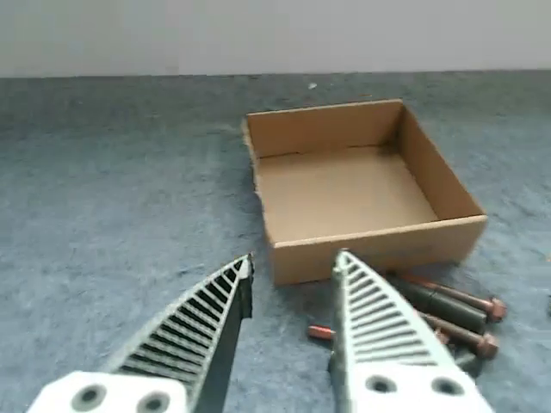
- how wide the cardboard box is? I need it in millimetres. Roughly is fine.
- 161 millimetres
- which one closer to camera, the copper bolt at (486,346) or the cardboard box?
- the copper bolt
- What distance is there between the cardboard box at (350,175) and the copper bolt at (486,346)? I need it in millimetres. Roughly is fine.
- 182 millimetres
